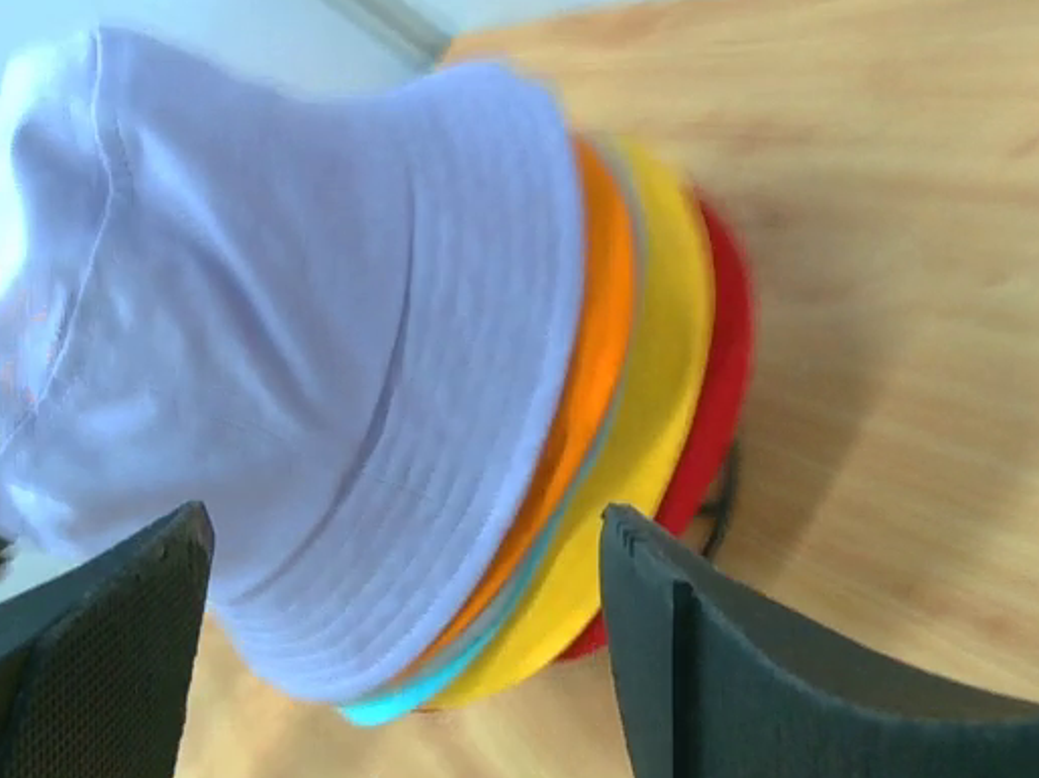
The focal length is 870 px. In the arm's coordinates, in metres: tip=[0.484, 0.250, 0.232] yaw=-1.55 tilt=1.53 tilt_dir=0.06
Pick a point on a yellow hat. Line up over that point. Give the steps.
Yellow hat: at (631, 469)
Where the gripper would land: (944, 763)
Gap right in the picture ≈ -0.019 m
Gap up in the picture ≈ 0.064 m
Picture right, in the arm's axes = (cos(yaw), sin(yaw)) = (cos(-1.55), sin(-1.55)) = (0.021, -1.000)
Picture up, in the arm's axes = (-sin(yaw), cos(yaw)) = (1.000, 0.021)
Move = gap right · picture right + gap up · picture up = -0.019 · (0.021, -1.000) + 0.064 · (1.000, 0.021) = (0.064, 0.020) m
New position = tip + move = (0.484, 0.250) + (0.064, 0.020) = (0.548, 0.270) m
Distance to move = √(0.064² + 0.020²) = 0.067 m
Lined up before moving (within 0.02 m)? 0.067 ≥ 0.02, so no
